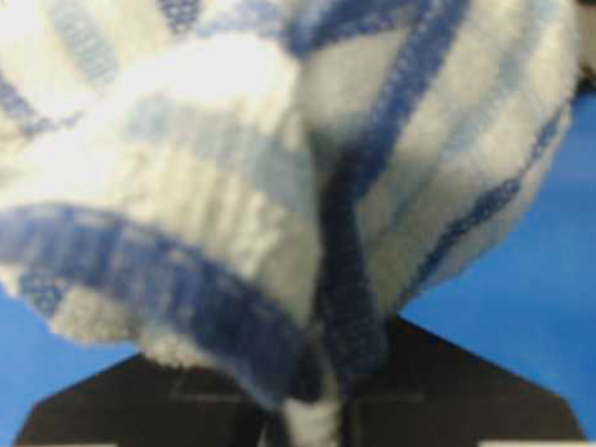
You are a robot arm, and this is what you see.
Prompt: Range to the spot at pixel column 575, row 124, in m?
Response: 0.582 m

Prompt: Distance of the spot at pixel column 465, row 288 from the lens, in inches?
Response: 18.7 in

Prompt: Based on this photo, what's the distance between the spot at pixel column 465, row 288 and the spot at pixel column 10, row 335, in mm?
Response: 261 mm

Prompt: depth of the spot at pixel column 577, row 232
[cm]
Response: 50.3 cm

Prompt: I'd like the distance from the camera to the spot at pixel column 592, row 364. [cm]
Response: 43.1 cm

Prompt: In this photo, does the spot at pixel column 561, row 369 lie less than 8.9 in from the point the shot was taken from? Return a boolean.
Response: false

